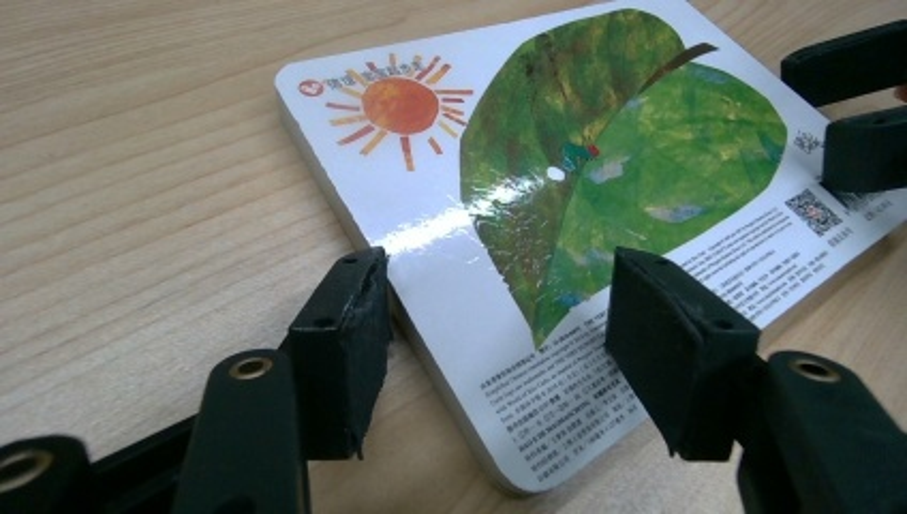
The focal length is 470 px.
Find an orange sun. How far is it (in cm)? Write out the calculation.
Position in the image: (401, 108)
Edge pixels: (348, 87), (450, 124)
Apparent span = sqrt((450 - 348)^2 + (124 - 87)^2) = 109 px
Physical span ≈ 3.0 cm
Distance from the camera = focal length * physical span / apparent span = 470 * 3.0 / 109 = 12.9 cm
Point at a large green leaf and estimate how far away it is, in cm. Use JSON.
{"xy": [600, 91], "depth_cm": 15.9}
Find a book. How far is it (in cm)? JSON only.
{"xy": [525, 144], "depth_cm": 13.2}
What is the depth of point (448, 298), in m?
0.10
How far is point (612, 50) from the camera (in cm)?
17.2
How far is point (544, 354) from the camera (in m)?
0.10
